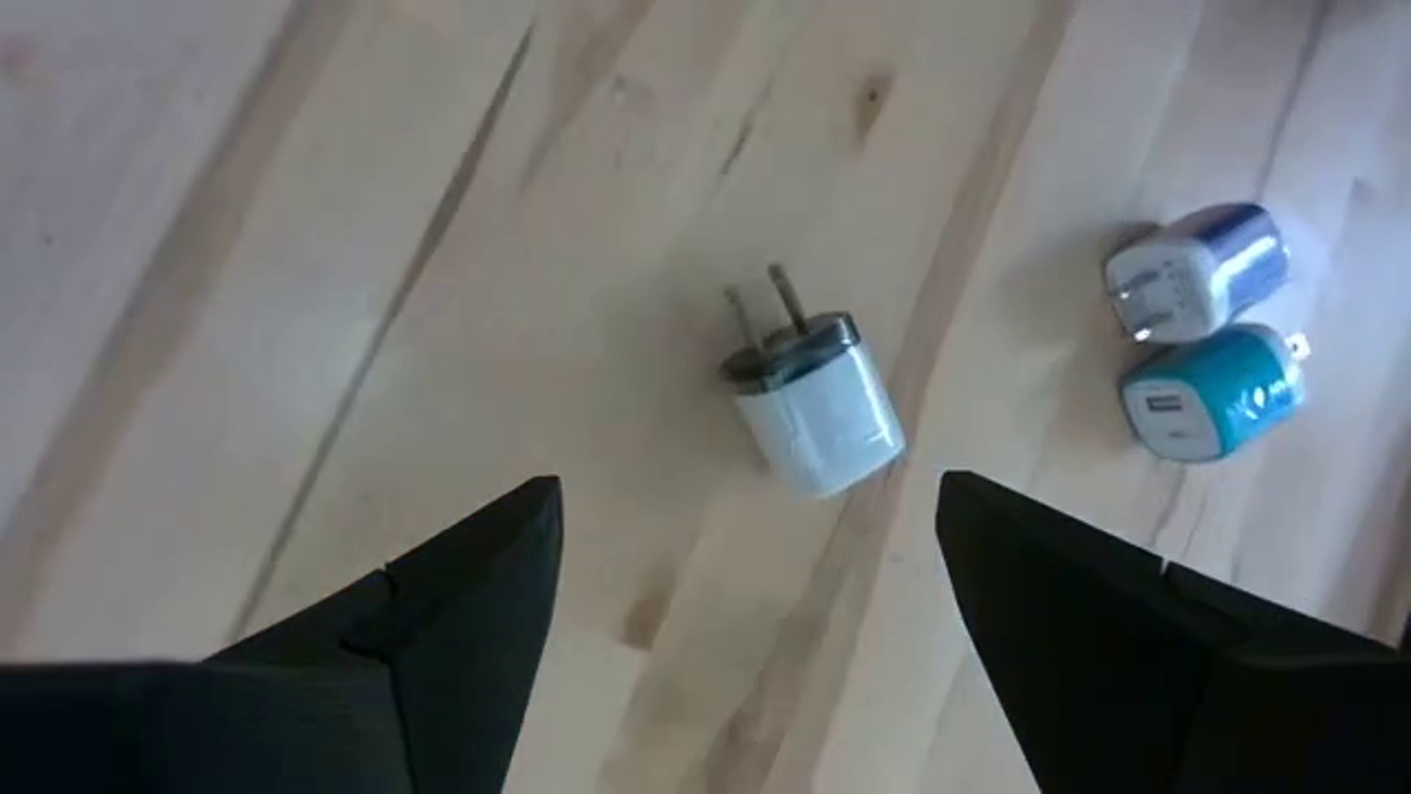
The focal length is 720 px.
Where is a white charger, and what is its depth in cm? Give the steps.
Pixel: (801, 373)
Edges: (740, 413), (865, 347)
Apparent span = sqrt((865 - 740)^2 + (413 - 347)^2) = 141 px
Physical span ≈ 3.1 cm
Depth = focal length * physical span / apparent span = 720 * 3.1 / 141 = 15.8 cm
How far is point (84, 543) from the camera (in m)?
0.140
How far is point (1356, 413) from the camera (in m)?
0.254
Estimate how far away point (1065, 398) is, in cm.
21.3
